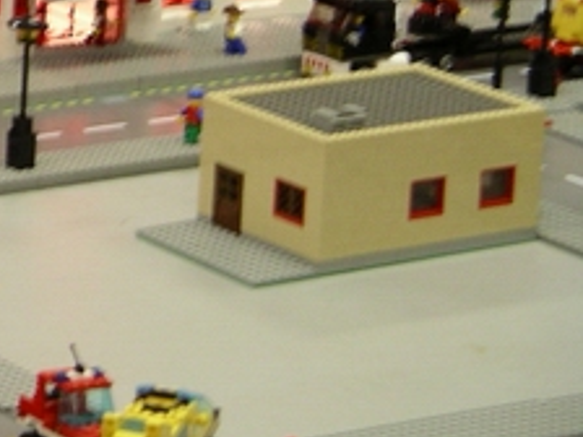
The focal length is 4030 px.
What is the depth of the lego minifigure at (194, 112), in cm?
304.6
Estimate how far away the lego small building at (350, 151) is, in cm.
282.0
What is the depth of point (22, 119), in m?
2.964
